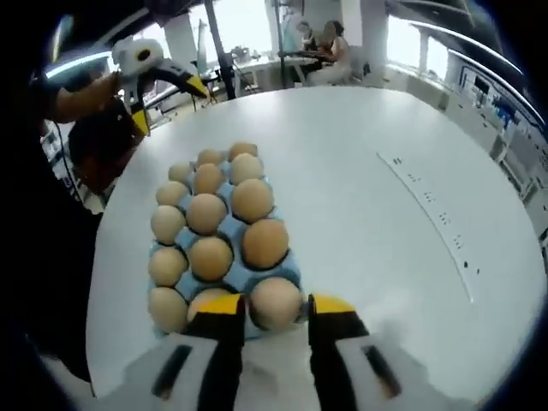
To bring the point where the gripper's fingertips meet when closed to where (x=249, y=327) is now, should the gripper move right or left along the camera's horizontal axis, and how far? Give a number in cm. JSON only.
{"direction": "left", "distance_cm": 3.0}

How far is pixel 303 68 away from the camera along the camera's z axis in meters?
1.619

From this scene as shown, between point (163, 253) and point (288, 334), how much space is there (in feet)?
0.405

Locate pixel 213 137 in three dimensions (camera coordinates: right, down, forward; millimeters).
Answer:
(-134, -157, 345)

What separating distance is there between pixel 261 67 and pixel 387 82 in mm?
2234

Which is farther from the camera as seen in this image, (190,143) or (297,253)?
(190,143)

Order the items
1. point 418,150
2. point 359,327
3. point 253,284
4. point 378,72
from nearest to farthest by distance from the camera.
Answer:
point 359,327 → point 253,284 → point 418,150 → point 378,72

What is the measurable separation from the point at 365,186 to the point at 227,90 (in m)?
0.745

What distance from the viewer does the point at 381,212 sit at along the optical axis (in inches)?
7.46

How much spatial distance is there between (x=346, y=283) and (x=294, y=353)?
0.262 ft

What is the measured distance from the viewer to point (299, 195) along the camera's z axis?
0.217m

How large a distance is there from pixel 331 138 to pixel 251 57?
2781 millimetres

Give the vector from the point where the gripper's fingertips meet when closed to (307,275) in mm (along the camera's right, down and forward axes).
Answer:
(18, 4, 29)

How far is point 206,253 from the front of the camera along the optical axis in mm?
127

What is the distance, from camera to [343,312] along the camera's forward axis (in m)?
0.082

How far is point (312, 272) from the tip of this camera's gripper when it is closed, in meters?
0.037

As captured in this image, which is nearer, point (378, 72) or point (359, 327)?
point (359, 327)

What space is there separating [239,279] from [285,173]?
6.32 inches

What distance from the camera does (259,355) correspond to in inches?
3.71

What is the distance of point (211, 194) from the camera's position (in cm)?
16.6

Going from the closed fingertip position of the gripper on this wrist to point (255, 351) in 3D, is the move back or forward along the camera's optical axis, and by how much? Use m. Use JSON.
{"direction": "back", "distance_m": 0.031}

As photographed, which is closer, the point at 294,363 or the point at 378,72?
the point at 294,363

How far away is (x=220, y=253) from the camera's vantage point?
5.12 inches

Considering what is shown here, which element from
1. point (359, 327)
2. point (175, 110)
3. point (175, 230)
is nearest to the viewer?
point (359, 327)

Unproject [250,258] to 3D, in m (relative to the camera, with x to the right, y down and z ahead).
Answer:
(-0.020, 0.037, 0.138)

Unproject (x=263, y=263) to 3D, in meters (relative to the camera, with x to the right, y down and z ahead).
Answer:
(-0.010, 0.040, 0.135)

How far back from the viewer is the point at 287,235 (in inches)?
5.52
